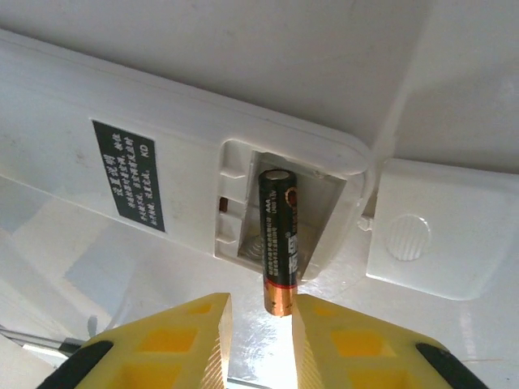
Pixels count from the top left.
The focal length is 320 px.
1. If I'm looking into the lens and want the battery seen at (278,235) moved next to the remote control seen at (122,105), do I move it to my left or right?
right
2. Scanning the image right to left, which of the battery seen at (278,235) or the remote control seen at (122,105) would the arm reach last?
the remote control
